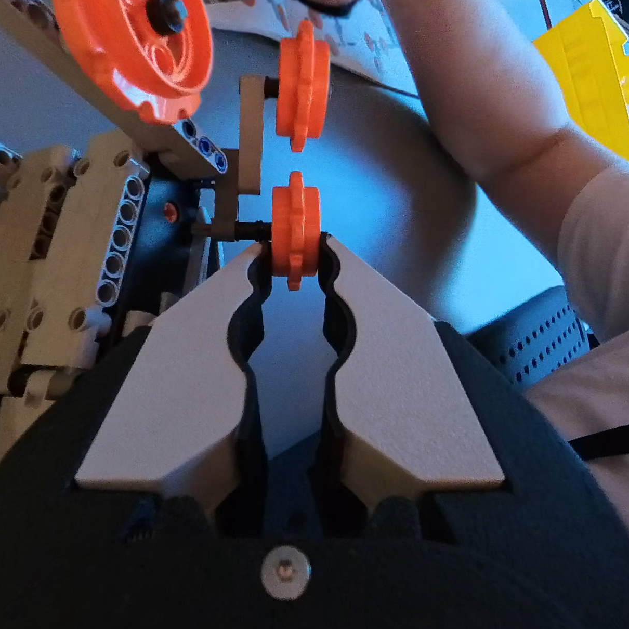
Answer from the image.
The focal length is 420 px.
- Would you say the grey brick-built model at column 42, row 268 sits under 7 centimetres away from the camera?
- nope
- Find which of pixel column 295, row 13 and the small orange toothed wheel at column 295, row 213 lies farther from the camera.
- pixel column 295, row 13
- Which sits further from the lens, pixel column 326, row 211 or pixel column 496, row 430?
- pixel column 326, row 211
